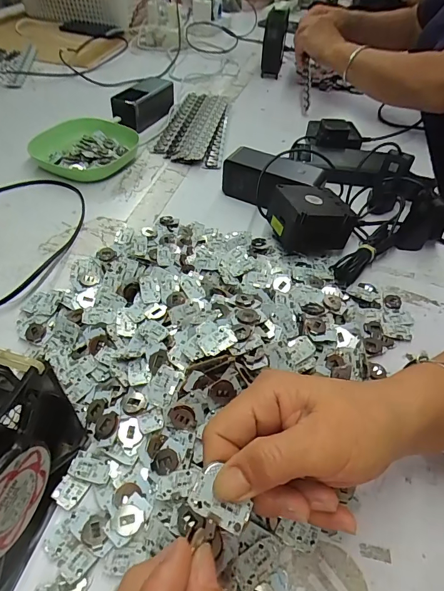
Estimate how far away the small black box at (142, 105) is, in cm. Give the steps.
Opposite edges: (114, 116), (170, 81)
True size ≈ 12.1 cm
Apparent size = √((170 − 114)² + (116 − 81)²) = 66 px
Focal length ≈ 380 px
Distance = focal length × true size ÷ apparent size = 380 × 12.1 ÷ 66 = 69.7 cm
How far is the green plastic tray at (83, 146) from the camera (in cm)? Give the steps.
Opposite edges: (27, 148), (138, 148)
True size ≈ 17.1 cm
Apparent size = 138 − 27 = 111 px
Distance = focal length × true size ÷ apparent size = 380 × 17.1 ÷ 111 = 58.5 cm
